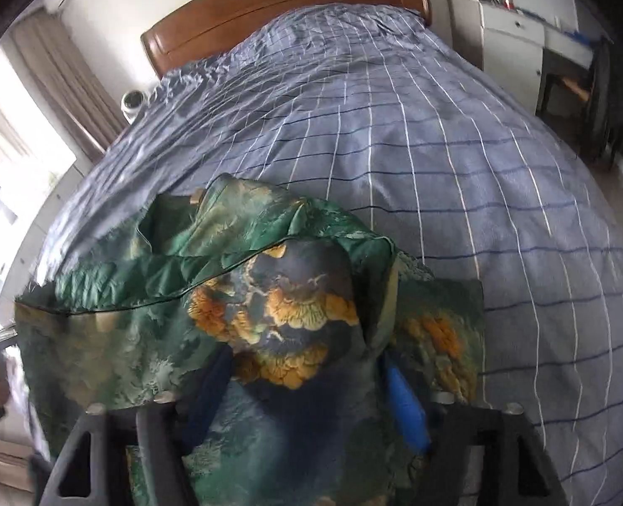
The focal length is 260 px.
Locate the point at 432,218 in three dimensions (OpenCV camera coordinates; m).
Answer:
(0.110, -0.033, 0.217)

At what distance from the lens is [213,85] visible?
886 millimetres

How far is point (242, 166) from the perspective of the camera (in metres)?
0.36

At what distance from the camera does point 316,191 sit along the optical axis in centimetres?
27.8

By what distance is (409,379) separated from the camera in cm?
7.9

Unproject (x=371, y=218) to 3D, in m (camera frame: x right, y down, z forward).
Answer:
(0.056, -0.033, 0.236)

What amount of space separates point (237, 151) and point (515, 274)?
0.42 metres

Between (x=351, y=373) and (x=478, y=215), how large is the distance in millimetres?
195

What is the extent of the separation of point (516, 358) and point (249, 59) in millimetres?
1395

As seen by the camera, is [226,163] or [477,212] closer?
[477,212]

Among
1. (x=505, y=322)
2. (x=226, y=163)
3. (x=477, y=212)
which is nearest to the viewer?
(x=505, y=322)

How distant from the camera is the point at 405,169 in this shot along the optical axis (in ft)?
0.83

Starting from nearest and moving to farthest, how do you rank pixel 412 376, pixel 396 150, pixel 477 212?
pixel 412 376 < pixel 477 212 < pixel 396 150

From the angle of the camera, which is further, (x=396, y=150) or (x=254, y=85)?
(x=254, y=85)

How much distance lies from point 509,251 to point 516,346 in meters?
0.08

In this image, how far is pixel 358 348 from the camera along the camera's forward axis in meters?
0.10

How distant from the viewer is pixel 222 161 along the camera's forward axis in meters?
0.39

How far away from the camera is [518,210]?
0.621 feet

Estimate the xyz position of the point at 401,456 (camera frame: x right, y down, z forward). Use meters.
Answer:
(0.040, 0.085, 0.080)

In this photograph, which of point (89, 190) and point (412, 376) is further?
point (89, 190)

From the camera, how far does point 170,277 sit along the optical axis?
16.4cm

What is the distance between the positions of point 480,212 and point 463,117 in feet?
0.64

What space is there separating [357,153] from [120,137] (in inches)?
50.08
